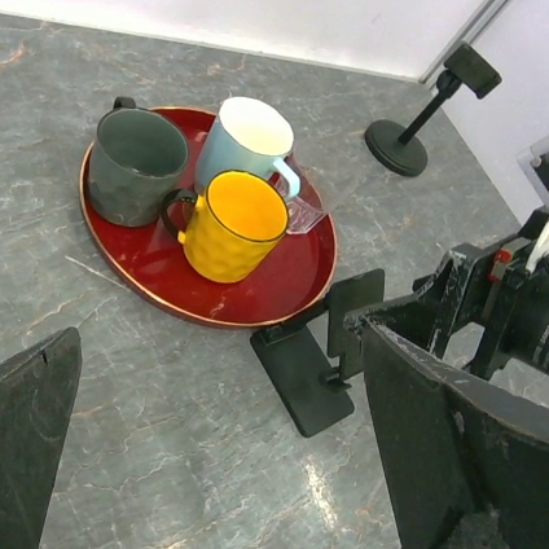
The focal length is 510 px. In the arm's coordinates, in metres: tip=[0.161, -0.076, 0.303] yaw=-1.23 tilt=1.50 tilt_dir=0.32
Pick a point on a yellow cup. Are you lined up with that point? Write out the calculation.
Yellow cup: at (237, 224)
Where the gripper would land if lowered straight down: (74, 511)
Offset right in the picture: about 0.101 m
Offset up in the picture: about 0.248 m
Picture right, in the arm's axes = (cos(yaw), sin(yaw)) = (cos(-1.23), sin(-1.23)) = (0.334, -0.942)
Picture up, in the arm's axes = (-sin(yaw), cos(yaw)) = (0.942, 0.334)
Move = offset right * picture right + offset up * picture up = 0.101 * (0.334, -0.942) + 0.248 * (0.942, 0.334) = (0.267, -0.012) m
Target = tip + move = (0.161, -0.076) + (0.267, -0.012) = (0.428, -0.088) m
Distance to move = sqrt(0.267^2 + (-0.012)^2) = 0.267 m
Lined up (within 0.02 m)? 0.267 >= 0.02, so no
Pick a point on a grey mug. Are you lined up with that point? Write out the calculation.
Grey mug: at (139, 148)
Where the gripper would land if lowered straight down: (74, 511)
Offset right in the picture: about 0.000 m
Offset up in the picture: about 0.336 m
Picture right, in the arm's axes = (cos(yaw), sin(yaw)) = (cos(-1.23), sin(-1.23)) = (0.334, -0.942)
Picture up, in the arm's axes = (-sin(yaw), cos(yaw)) = (0.942, 0.334)
Move = offset right * picture right + offset up * picture up = 0.000 * (0.334, -0.942) + 0.336 * (0.942, 0.334) = (0.317, 0.112) m
Target = tip + move = (0.161, -0.076) + (0.317, 0.112) = (0.478, 0.036) m
Distance to move = sqrt(0.317^2 + 0.112^2) = 0.336 m
Lined up (within 0.02 m)? 0.336 >= 0.02, so no
